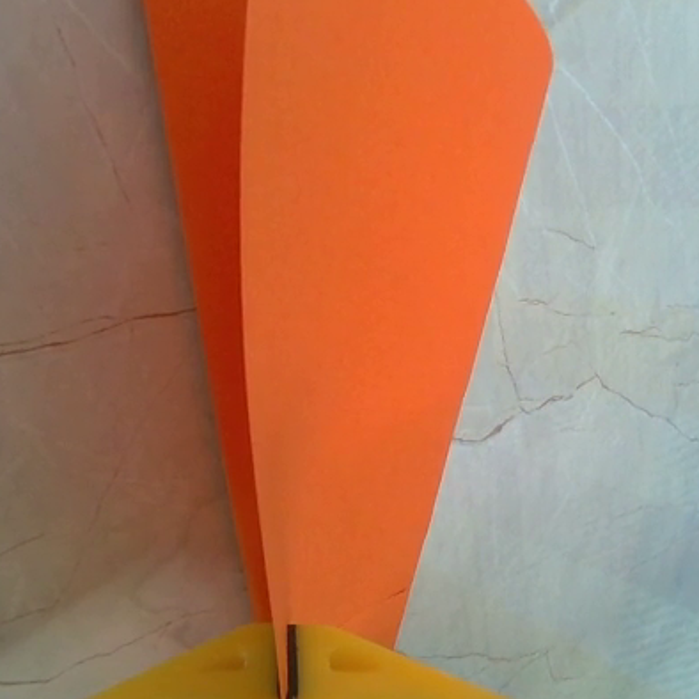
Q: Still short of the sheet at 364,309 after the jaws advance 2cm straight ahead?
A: Yes
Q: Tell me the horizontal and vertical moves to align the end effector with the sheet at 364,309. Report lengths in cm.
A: 1.4cm to the right, 3.1cm up
